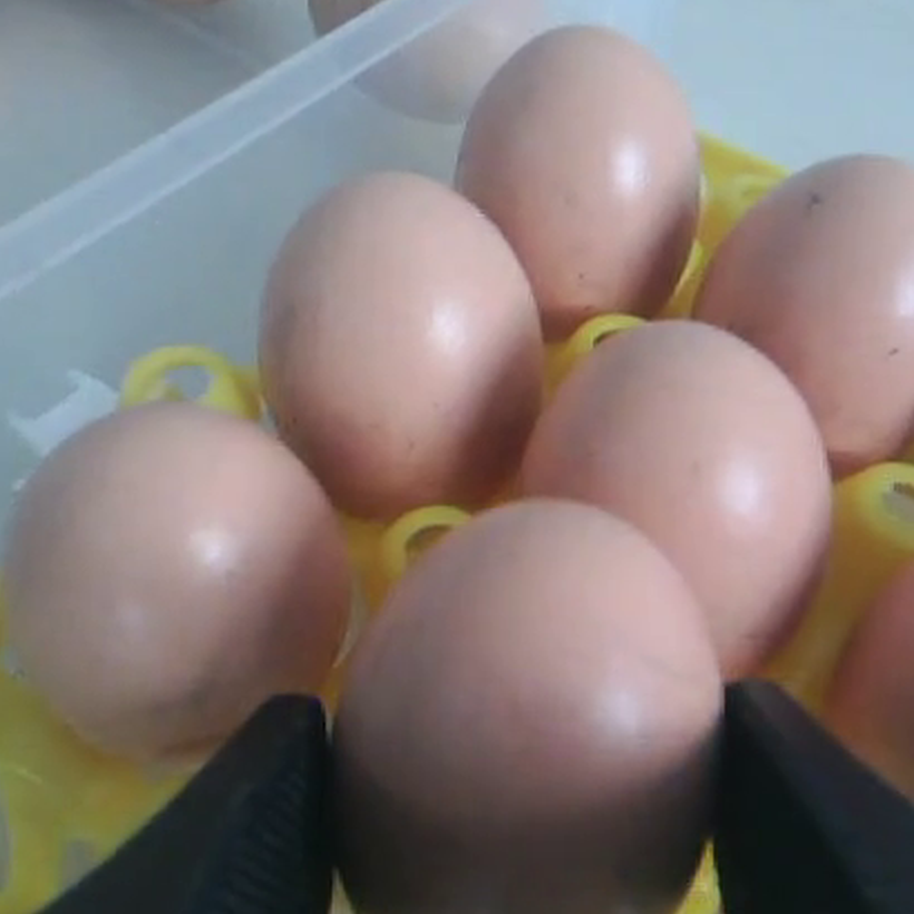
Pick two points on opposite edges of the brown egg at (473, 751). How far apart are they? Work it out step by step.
Physical size: about 3.5 cm
Opposite edges: (334, 733), (710, 783)
Size in the image = sqrt((710 - 334)^2 + (783 - 733)^2) = 379 px
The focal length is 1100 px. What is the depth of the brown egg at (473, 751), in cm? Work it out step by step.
Distance from the camera = focal length * physical size / size in the image = 1100 * 3.5 / 379 = 10.2 cm
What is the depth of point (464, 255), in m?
0.148
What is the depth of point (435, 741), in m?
0.095
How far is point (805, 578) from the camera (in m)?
0.136
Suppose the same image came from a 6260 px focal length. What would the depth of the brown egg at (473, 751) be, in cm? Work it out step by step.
Distance from the camera = focal length * physical size / size in the image = 6260 * 3.5 / 379 = 57.8 cm
